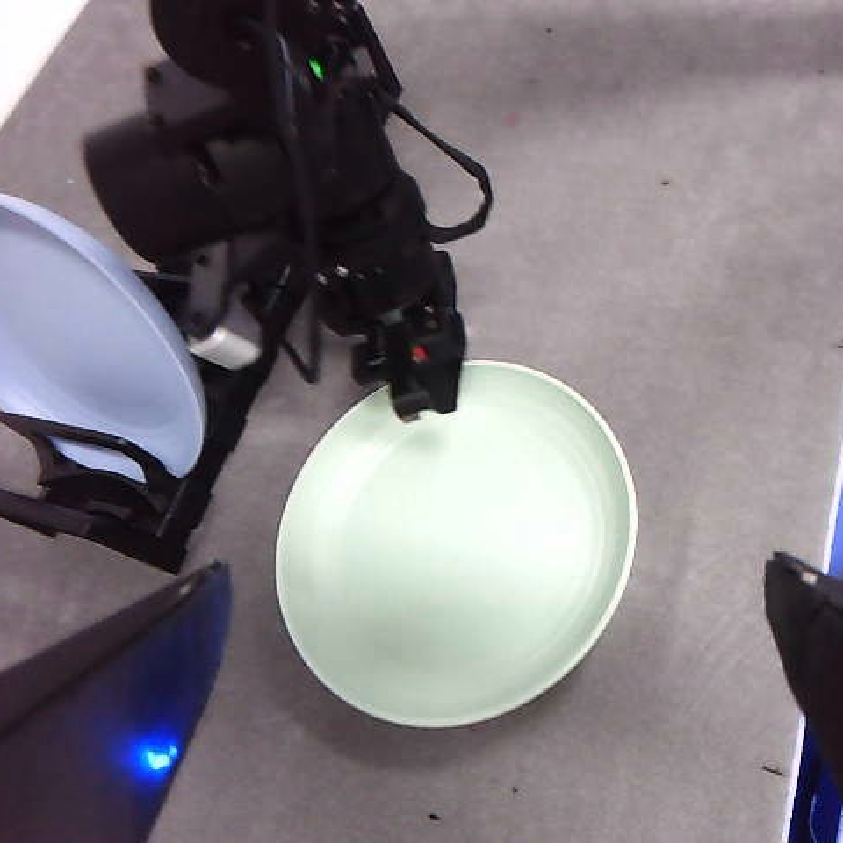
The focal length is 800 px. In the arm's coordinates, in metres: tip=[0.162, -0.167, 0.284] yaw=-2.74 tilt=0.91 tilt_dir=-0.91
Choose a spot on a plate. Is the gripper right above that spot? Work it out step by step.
Plate: pixel (457, 548)
Where the gripper would land: (694, 762)
Gap right in the image ≈ -0.113 m
Gap up in the image ≈ 0.111 m
Image right, in the arm's axes = (cos(yaw), sin(yaw)) = (cos(-2.74), sin(-2.74)) = (-0.920, -0.391)
Image up, in the arm's axes = (-sin(yaw), cos(yaw)) = (0.391, -0.920)
Move = gap right × image right + gap up × image up = -0.113 × (-0.920, -0.391) + 0.111 × (0.391, -0.920) = (0.147, -0.058) m
Goal = tip + move = (0.162, -0.167) + (0.147, -0.058) = (0.309, -0.225) m
Distance to move = √(0.147² + (-0.058)²) = 0.158 m
Lined up (within 0.02 m)? 0.158 ≥ 0.02, so no
